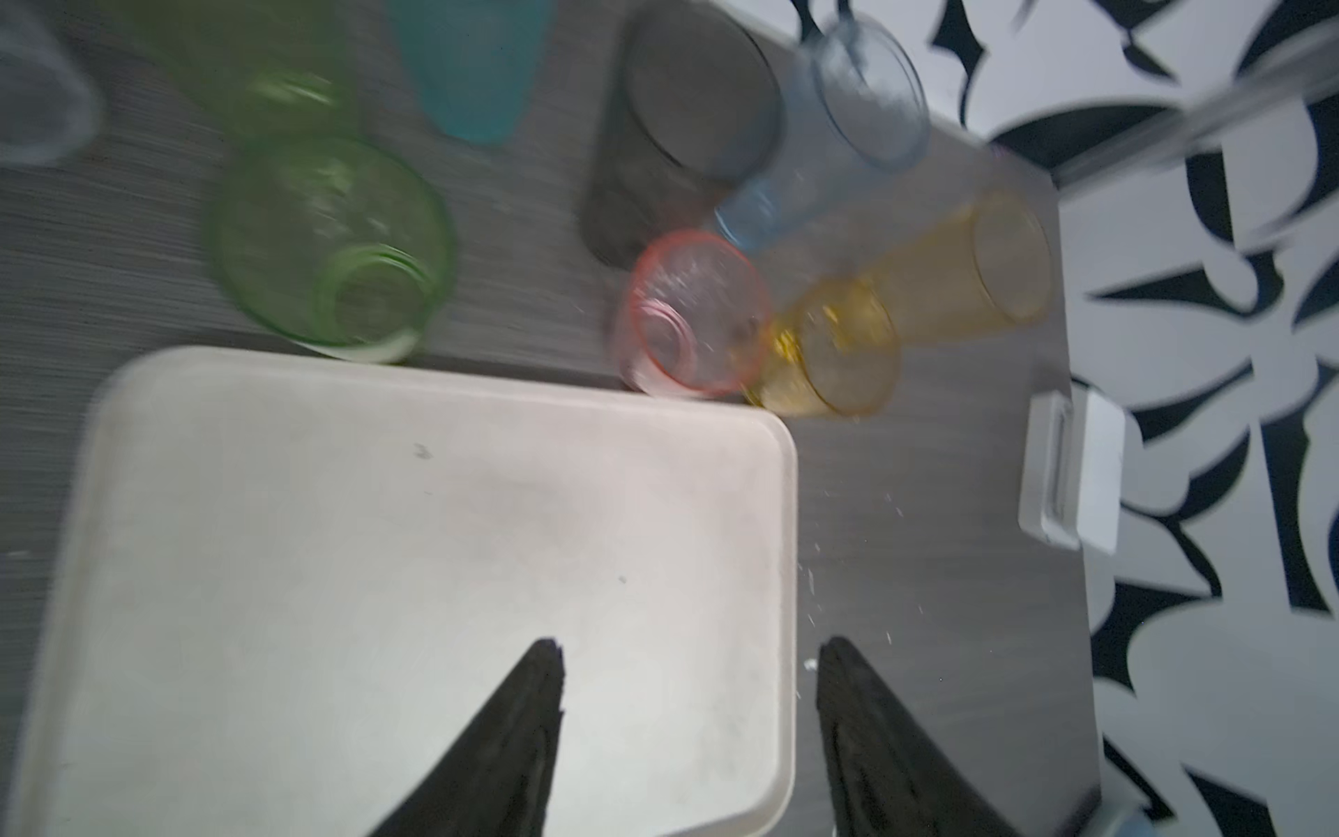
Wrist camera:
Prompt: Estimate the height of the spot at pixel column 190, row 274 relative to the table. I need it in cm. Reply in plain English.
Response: Its height is 0.0 cm.

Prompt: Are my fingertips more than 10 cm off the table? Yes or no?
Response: Yes.

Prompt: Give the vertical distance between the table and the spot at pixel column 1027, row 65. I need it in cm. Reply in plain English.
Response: It's 6.9 cm up.

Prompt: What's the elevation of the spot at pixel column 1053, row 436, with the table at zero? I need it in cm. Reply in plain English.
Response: Its height is 3.6 cm.

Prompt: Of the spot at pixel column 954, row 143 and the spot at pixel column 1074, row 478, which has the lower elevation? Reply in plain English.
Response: It's the spot at pixel column 954, row 143.

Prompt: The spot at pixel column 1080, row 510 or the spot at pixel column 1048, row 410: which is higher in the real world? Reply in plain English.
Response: The spot at pixel column 1080, row 510 is higher.

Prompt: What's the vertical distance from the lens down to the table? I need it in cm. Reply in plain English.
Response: It's 30.4 cm up.

